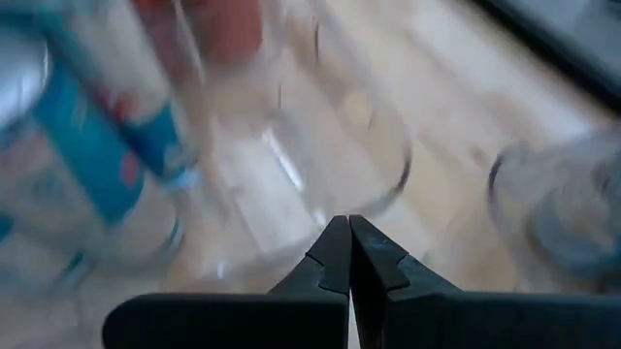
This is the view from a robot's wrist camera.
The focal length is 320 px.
the point at (362, 190) depth	24 cm
nearer to lens (the point at (586, 324) / the point at (353, 246))	the point at (586, 324)
farther item, the point at (403, 215) vs the point at (300, 92)	the point at (300, 92)
measured depth of the point at (455, 172)	25 cm
distance from camera to the point at (387, 212)	23 cm
the point at (586, 324) to the point at (387, 212) dist	20 cm
